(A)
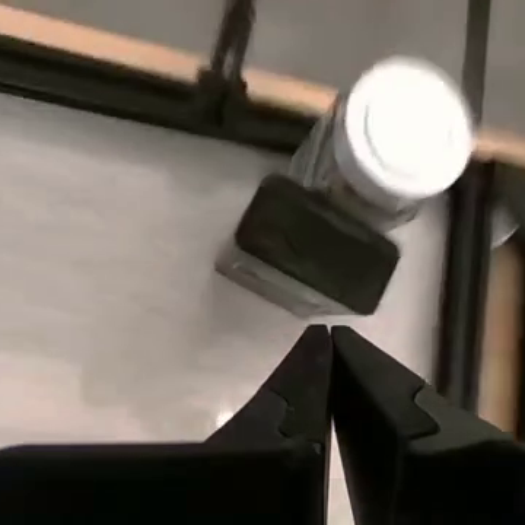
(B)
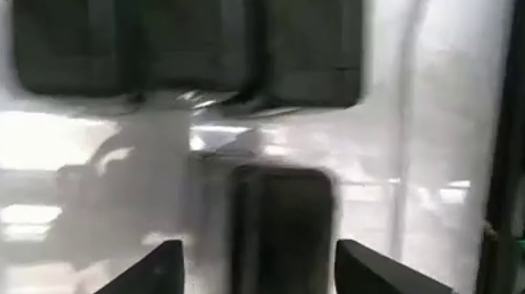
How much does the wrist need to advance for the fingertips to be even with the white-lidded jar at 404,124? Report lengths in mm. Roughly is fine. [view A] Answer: ~69 mm
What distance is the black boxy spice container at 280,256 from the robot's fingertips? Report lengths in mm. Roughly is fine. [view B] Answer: ~9 mm
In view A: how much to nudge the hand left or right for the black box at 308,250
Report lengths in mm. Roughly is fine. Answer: left 2 mm
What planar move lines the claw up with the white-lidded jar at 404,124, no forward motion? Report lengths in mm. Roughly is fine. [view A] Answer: right 29 mm, up 44 mm
